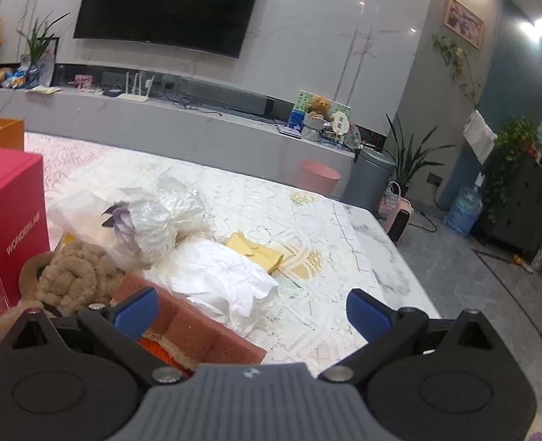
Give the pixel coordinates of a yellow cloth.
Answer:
(254, 254)

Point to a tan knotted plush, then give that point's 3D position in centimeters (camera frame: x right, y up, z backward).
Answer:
[67,274], at (-15.8, -4.3, -18.5)

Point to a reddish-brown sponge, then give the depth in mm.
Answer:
(196, 328), 176 mm

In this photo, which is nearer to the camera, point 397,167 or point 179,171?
point 179,171

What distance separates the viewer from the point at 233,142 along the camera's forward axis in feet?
5.47

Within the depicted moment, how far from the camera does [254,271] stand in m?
0.28

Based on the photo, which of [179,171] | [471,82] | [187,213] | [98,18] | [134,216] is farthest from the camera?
[471,82]

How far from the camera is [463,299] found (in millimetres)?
1245

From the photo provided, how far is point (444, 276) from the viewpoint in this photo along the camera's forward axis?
1.39m

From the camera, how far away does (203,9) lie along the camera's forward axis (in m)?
1.39

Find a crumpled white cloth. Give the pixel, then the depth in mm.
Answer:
[219, 274], 277 mm

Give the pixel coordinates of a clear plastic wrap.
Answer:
[165,215]

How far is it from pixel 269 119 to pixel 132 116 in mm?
893

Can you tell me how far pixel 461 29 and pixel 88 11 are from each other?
2.73 meters

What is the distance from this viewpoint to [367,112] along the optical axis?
74.08 inches

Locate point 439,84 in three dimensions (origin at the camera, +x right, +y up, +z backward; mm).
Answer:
(1296, 1027, -1780)

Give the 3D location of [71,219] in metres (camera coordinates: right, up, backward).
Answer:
(-0.233, 0.001, -0.284)

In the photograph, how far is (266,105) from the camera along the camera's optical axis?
1835mm

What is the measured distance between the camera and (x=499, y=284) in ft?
5.11

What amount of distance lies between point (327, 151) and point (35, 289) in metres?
1.71

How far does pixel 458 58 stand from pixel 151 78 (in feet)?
7.52

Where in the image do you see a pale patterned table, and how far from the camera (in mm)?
(317, 231), 501 mm

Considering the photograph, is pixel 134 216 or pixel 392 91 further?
pixel 392 91
